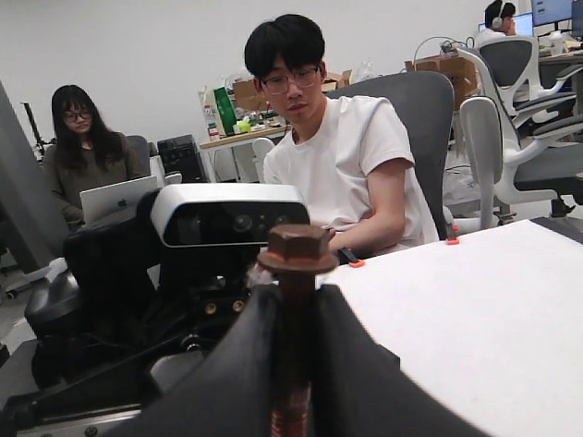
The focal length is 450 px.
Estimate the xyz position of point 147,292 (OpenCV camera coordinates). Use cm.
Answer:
(-7.7, 3.9, 24.5)

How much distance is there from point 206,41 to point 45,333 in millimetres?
3640

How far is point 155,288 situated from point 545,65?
3676 millimetres

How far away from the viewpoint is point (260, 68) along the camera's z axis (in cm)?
90.3

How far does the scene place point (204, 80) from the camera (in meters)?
3.616

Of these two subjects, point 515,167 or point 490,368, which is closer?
point 490,368

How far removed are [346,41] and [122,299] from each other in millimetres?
3701

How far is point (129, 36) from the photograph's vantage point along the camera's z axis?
3479 mm

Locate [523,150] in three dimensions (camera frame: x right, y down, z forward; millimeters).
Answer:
(871, -257, 1690)

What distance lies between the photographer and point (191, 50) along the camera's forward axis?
354.2 centimetres

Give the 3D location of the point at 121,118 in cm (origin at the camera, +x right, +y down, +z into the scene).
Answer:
(-138.2, -81.2, 366.9)

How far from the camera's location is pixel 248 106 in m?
3.348

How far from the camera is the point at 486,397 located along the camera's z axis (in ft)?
1.192

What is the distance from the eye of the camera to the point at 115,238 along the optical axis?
0.782ft

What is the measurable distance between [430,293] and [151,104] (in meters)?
3.527

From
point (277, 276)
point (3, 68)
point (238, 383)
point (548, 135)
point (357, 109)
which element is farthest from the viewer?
point (3, 68)

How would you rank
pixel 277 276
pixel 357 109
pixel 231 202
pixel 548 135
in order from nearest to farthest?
pixel 277 276
pixel 231 202
pixel 357 109
pixel 548 135

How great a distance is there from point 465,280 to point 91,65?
12.080 feet

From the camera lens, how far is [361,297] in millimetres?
556

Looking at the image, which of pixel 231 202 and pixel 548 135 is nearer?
pixel 231 202

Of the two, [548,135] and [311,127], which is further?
[548,135]

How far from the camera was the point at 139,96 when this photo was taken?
11.882 ft

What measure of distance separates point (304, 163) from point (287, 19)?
1.097ft
